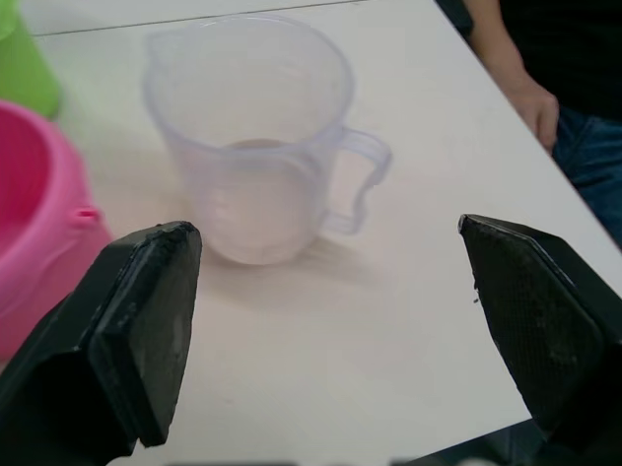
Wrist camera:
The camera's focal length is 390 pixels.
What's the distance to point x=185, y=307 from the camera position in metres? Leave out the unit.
0.083
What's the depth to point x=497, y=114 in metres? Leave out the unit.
0.325
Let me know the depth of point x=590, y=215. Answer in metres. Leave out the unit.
0.272
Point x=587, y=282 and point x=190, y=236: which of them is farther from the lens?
point x=190, y=236
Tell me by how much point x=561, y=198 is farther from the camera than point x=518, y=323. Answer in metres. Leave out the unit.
0.202
